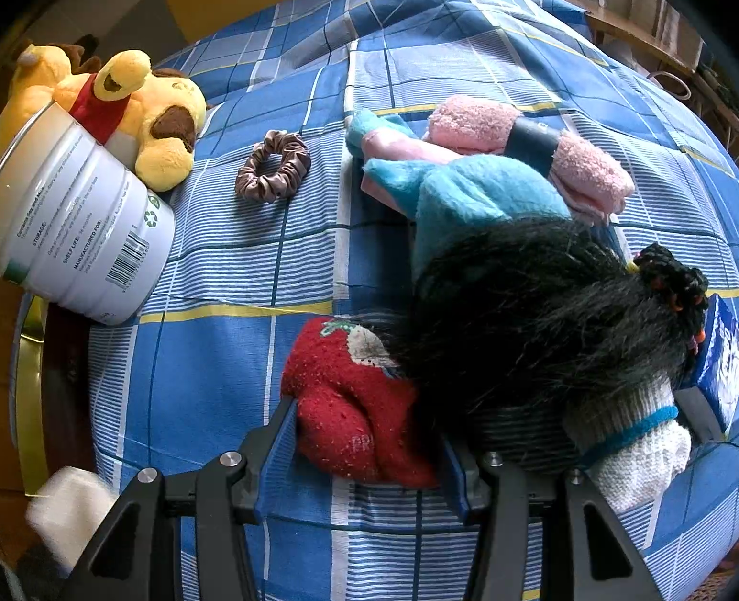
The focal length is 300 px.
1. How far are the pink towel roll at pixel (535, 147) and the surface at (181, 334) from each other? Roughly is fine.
The distance from the pink towel roll at pixel (535, 147) to the surface at (181, 334) is 24 centimeters.
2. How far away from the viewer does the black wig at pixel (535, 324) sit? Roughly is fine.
The range from the camera to the black wig at pixel (535, 324) is 7 centimeters.
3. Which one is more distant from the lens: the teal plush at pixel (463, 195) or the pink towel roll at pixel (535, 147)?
From the camera's viewpoint, the farther of the teal plush at pixel (463, 195) and the pink towel roll at pixel (535, 147) is the pink towel roll.
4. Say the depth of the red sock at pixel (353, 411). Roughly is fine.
From the lens, the red sock at pixel (353, 411) is about 9 centimeters away.
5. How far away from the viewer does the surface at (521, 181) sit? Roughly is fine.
The surface at (521, 181) has a depth from the camera of 8 centimeters.
